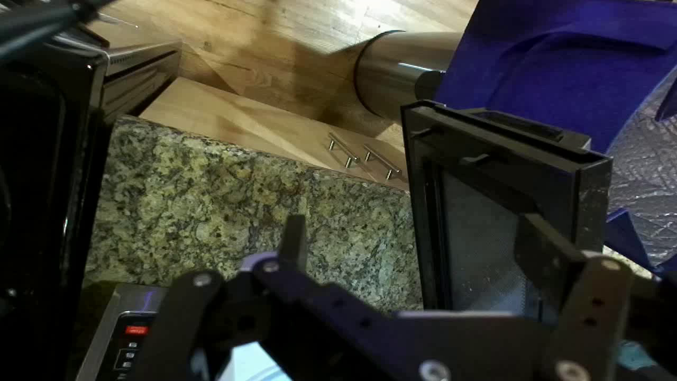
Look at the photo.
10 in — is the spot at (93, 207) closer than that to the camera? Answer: Nope
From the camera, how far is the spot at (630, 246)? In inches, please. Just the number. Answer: 21.6
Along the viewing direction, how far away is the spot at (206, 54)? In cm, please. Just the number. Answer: 118.3
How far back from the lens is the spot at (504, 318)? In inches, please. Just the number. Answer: 3.8
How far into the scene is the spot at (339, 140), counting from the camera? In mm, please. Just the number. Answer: 891
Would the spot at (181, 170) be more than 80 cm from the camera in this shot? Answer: Nope
